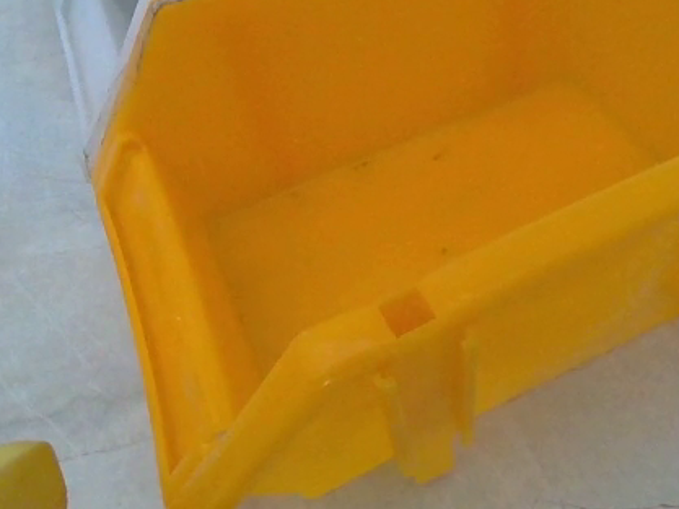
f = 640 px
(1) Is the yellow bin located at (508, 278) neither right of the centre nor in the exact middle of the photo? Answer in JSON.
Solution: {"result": "no"}
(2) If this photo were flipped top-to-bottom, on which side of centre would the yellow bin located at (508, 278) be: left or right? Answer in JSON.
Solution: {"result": "right"}
